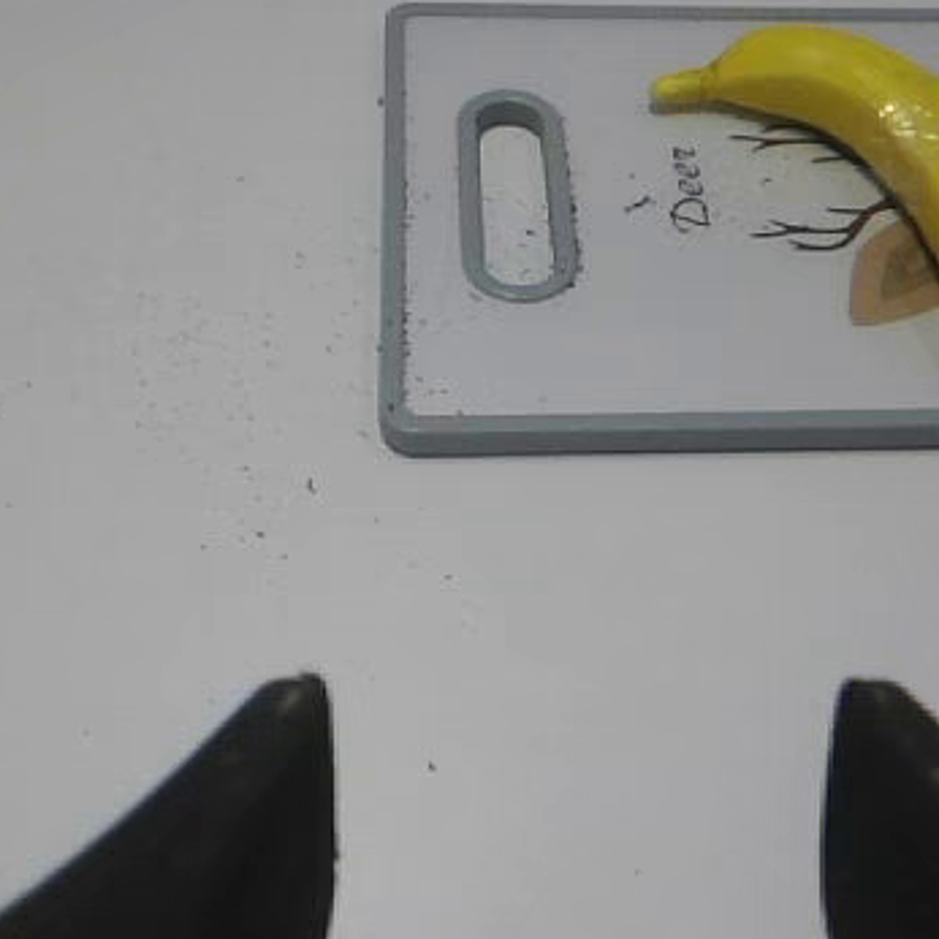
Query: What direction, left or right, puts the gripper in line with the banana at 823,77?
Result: Right.
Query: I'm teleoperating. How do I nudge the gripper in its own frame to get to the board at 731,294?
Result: Right 2.2in, down 1.7in, forward 13.4in.
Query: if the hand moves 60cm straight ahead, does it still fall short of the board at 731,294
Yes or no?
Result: No.
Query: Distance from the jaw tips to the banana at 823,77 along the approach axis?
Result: 15.7in.
